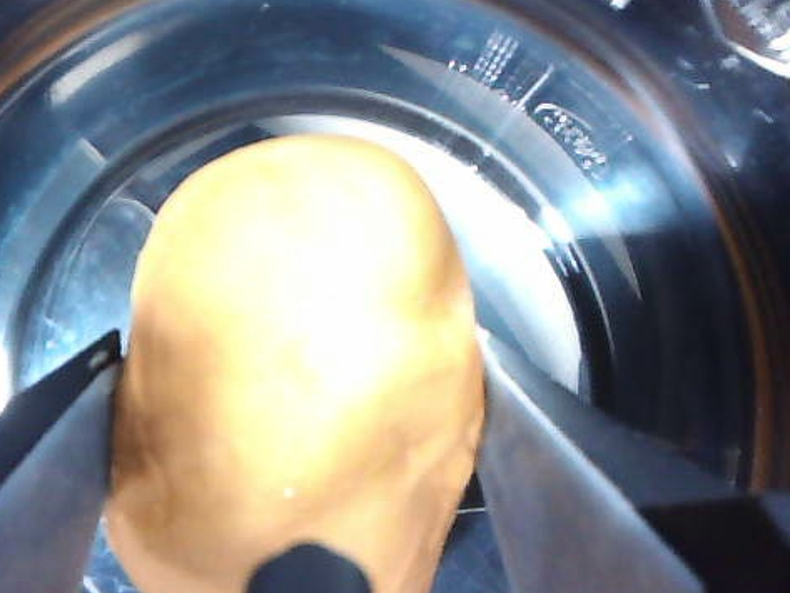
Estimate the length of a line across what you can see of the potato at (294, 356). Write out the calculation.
Actual size ~ 5.7 cm
Edges: (294, 136), (294, 545)
Size in the image = 545 - 136 = 409 px
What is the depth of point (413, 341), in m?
0.100
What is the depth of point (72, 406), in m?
0.100
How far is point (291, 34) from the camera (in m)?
0.152
